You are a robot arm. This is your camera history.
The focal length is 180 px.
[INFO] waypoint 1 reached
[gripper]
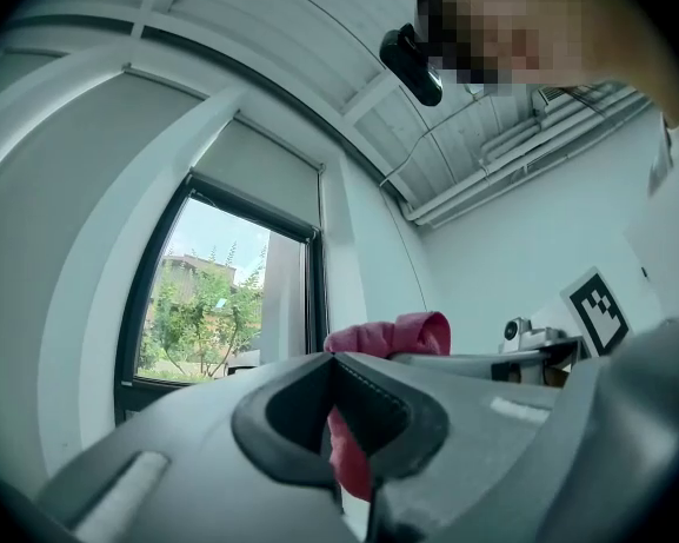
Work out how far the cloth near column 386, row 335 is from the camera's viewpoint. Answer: 128mm.
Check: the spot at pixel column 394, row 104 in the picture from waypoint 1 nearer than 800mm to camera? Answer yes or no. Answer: No.
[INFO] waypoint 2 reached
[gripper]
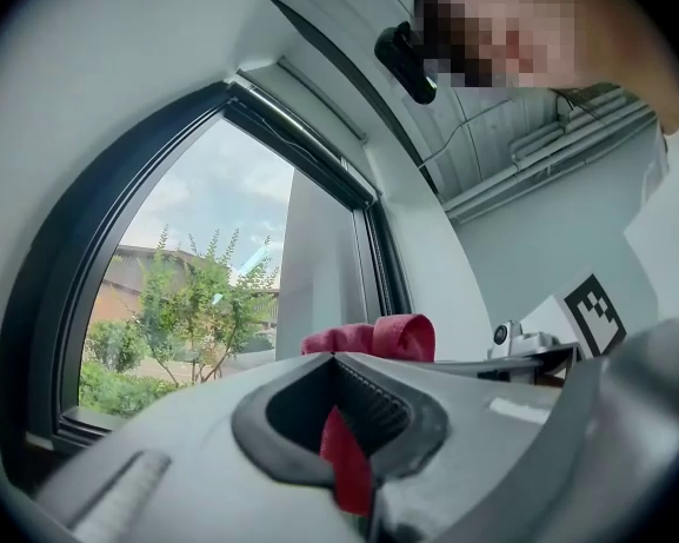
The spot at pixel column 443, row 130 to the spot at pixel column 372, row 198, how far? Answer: 1356mm.
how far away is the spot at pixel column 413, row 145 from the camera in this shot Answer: 1266mm.
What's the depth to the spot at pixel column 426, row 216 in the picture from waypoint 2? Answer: 630mm.
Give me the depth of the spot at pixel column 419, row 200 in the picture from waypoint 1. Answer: 1956mm.
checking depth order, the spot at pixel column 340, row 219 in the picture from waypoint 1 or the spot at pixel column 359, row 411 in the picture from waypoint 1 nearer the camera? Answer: The spot at pixel column 359, row 411 in the picture from waypoint 1.
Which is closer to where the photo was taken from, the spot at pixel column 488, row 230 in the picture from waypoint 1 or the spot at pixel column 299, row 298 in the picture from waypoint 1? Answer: The spot at pixel column 299, row 298 in the picture from waypoint 1.
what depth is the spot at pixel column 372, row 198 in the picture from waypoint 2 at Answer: 763mm.
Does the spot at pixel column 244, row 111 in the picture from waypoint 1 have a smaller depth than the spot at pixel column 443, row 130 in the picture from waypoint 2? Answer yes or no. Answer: Yes.
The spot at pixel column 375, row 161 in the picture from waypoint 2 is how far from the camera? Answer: 915mm.
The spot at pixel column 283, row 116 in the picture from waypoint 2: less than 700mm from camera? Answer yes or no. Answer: Yes.
